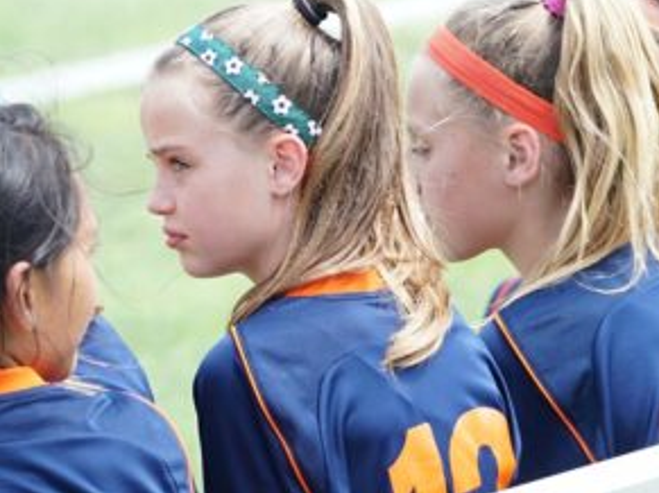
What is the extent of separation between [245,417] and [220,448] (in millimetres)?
108

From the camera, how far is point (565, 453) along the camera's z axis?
24.0ft

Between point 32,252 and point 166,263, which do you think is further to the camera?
point 166,263

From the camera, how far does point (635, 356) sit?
23.2ft

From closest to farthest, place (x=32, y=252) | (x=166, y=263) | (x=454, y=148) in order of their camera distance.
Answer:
1. (x=32, y=252)
2. (x=454, y=148)
3. (x=166, y=263)

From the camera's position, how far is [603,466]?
19.8 feet

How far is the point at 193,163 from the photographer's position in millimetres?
7464

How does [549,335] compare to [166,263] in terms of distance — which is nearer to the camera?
[549,335]

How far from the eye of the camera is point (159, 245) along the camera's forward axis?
17.1 m

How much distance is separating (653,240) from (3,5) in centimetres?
1621

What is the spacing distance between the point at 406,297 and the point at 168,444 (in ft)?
2.08

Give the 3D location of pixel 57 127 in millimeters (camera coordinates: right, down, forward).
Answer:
(-338, -148, 7038)

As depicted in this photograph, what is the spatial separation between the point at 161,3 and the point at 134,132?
3.89m

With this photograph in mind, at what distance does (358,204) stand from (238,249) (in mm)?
177

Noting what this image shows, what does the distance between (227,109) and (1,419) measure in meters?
1.05

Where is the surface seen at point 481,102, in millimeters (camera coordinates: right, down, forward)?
(205, -194, 7639)

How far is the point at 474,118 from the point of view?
7.65m

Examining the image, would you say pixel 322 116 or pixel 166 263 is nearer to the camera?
pixel 322 116

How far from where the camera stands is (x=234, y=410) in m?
7.03

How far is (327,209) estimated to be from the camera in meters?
7.40

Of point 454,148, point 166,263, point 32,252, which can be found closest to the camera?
point 32,252

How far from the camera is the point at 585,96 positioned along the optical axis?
293 inches

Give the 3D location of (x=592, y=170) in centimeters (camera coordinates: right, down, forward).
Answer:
(34, -10, 730)
